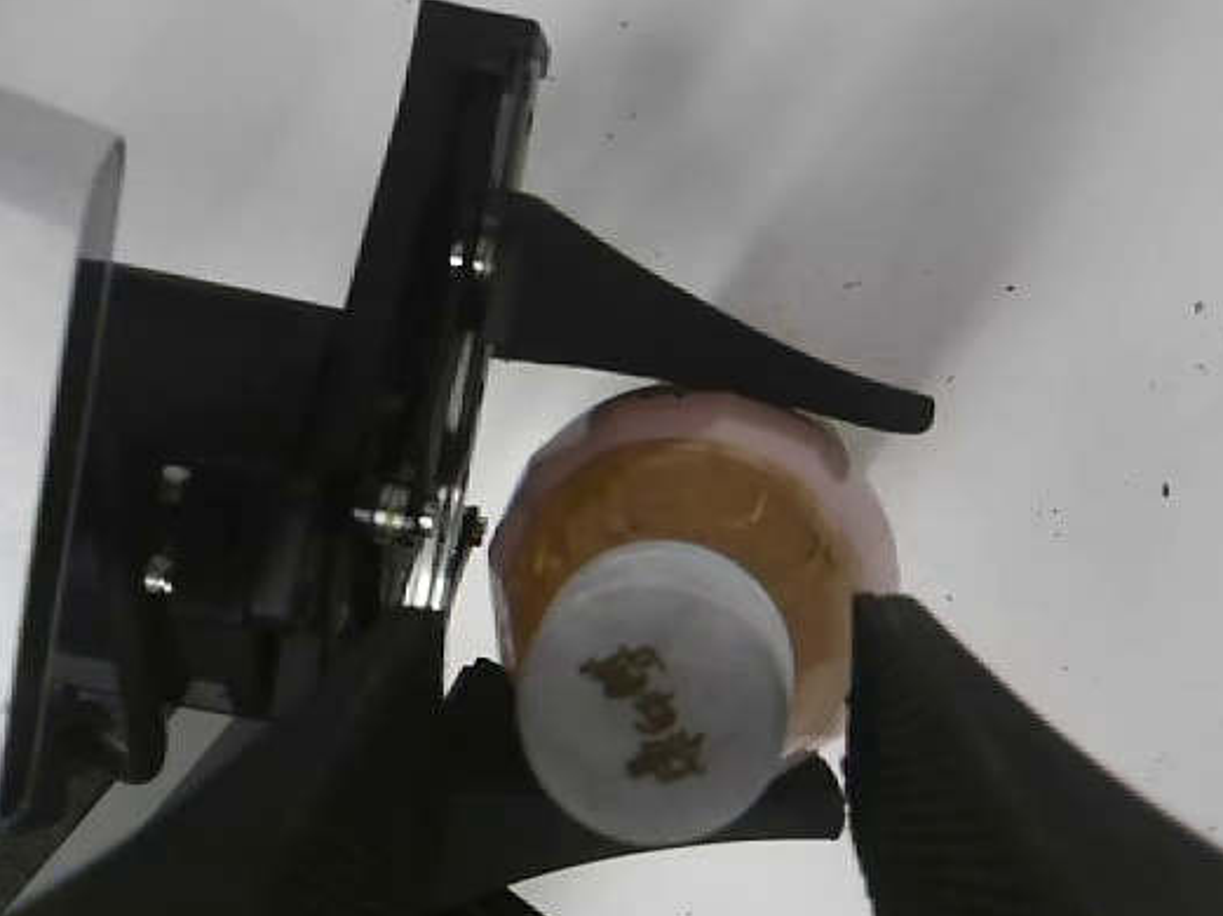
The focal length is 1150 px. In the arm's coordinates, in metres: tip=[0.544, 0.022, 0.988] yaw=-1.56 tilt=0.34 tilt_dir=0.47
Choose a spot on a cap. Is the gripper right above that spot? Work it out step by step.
Cap: pixel (656, 694)
Going straight down, the gripper lands at: (649, 686)
Offset right in the image: about 0.003 m
Offset up in the image: about 0.004 m
Image right, in the arm's axes = (cos(yaw), sin(yaw)) = (cos(-1.56), sin(-1.56)) = (0.011, -1.000)
Image up, in the arm's axes = (-sin(yaw), cos(yaw)) = (1.000, 0.011)
Move = offset right * image right + offset up * image up = 0.003 * (0.011, -1.000) + 0.004 * (1.000, 0.011) = (0.004, -0.003) m
Goal = tip + move = (0.544, 0.022) + (0.004, -0.003) = (0.548, 0.019) m
Distance to move = sqrt(0.004^2 + (-0.003)^2) = 0.005 m
Lined up (within 0.02 m)? 0.005 < 0.02, so yes
